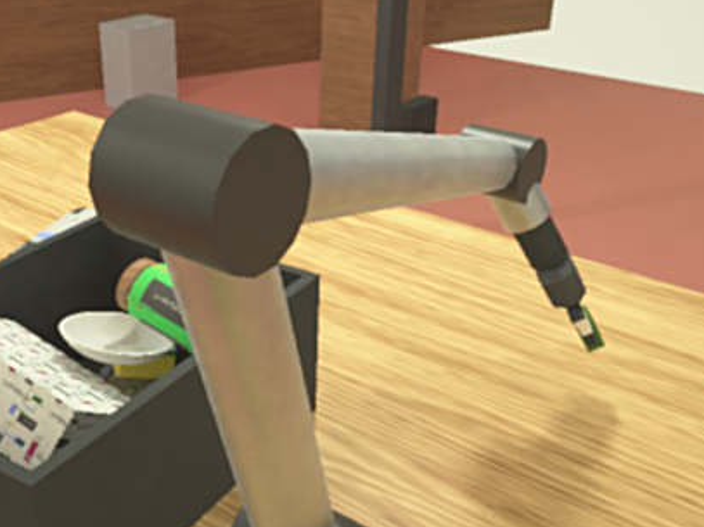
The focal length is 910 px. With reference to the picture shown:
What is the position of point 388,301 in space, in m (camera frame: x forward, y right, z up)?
(1.251, 0.049, -0.052)

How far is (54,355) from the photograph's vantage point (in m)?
0.871

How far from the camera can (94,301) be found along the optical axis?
42.03 inches

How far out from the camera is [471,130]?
93.0cm

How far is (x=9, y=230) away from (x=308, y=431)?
105.5 cm

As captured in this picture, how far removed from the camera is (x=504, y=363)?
1119 mm

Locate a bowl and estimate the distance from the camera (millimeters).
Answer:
(115, 337), 911 millimeters

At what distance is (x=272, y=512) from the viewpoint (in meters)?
0.522

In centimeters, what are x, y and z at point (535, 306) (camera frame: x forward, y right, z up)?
(125.6, 24.9, -5.9)

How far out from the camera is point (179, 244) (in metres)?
0.381

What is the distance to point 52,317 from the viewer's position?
3.314 ft

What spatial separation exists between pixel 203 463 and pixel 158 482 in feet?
0.216

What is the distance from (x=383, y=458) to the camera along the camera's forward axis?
94.0 centimetres
